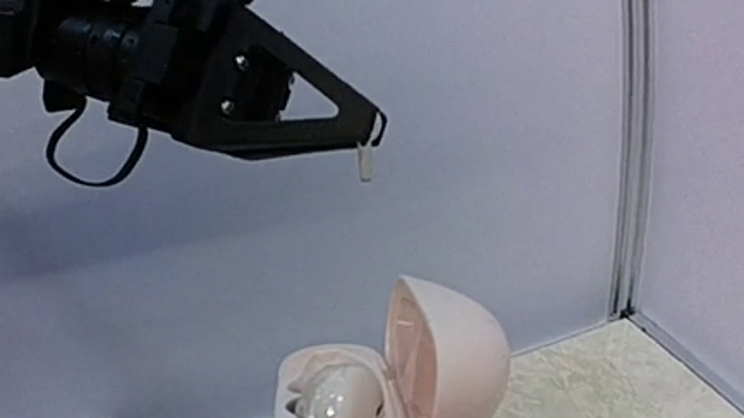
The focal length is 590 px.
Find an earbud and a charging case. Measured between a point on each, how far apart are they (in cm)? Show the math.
Earbud: at (341, 405), depth ≈ 8.4 cm
Charging case: at (444, 368), depth ≈ 8.1 cm
Difference in the image plane ≈ 1.6 cm
Depth difference = 8.4 - 8.1 = 0.3 cm
Straight-line distance = √(difference in the image plane² + depth difference²) = √(1.6² + 0.3²) = 1.6 cm
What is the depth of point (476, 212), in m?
0.691
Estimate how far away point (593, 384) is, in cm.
63.3
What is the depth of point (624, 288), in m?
0.776
